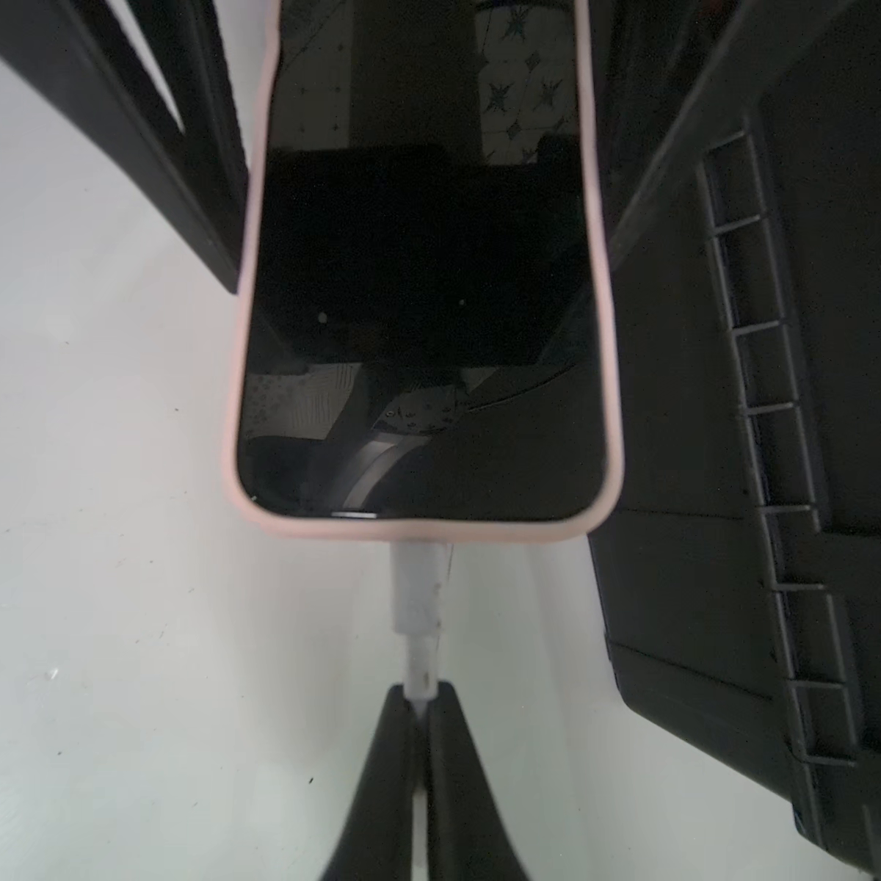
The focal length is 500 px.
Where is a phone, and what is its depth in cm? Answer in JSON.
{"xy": [424, 405], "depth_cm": 9.2}
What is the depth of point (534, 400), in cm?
9.0
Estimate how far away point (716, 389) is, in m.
0.19
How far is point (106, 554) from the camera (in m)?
0.16
